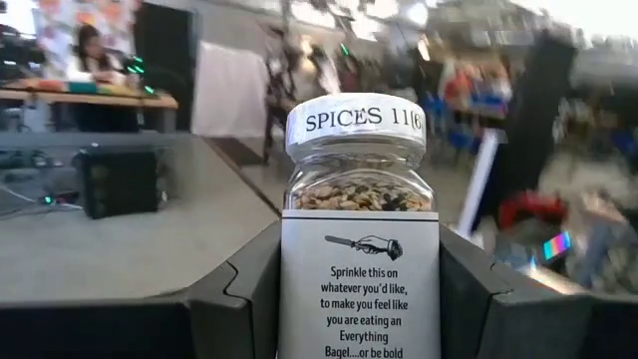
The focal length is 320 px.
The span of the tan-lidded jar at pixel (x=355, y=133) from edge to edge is 40 millimetres.
